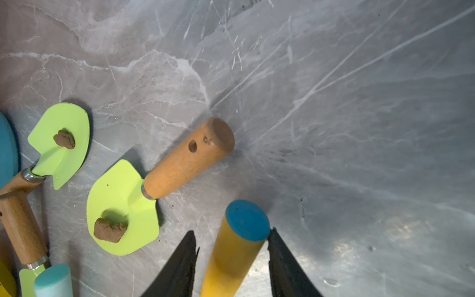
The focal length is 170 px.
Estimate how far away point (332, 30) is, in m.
0.102
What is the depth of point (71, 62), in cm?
19.1
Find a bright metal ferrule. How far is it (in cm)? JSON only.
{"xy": [147, 195], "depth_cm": 12.9}
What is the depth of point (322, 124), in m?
0.104
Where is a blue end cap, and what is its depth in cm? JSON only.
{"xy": [247, 221], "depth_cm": 8.7}
